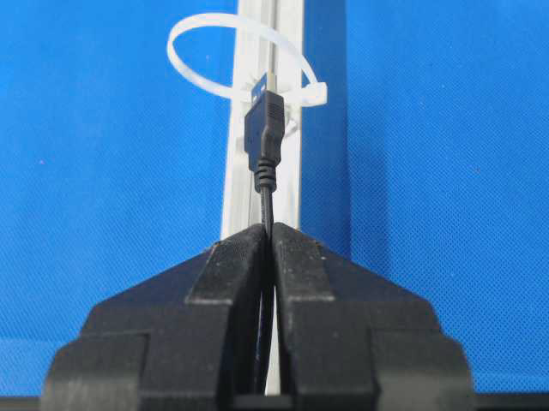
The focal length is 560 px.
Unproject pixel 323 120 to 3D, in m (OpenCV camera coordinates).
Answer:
(0.024, -0.043, 0.256)

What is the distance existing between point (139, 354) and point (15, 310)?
6.85 inches

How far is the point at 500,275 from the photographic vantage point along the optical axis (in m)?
0.226

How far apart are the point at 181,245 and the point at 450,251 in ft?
0.366

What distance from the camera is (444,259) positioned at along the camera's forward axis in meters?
0.229

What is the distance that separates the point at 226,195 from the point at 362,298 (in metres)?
0.129

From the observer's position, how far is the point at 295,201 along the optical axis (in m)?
0.209

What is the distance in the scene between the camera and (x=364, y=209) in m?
0.238

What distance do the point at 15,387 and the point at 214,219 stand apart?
0.099m

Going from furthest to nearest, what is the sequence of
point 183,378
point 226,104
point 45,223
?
1. point 226,104
2. point 45,223
3. point 183,378

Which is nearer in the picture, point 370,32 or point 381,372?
point 381,372

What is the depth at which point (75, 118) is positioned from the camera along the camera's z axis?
0.256 meters

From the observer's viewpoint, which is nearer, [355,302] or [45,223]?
[355,302]

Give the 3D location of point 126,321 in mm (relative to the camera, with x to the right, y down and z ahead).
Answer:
(-20, 15, 76)

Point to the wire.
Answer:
(267, 199)

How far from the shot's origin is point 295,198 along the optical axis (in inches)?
8.24

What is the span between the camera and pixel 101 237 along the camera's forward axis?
232 millimetres

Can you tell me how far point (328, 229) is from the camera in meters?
0.234
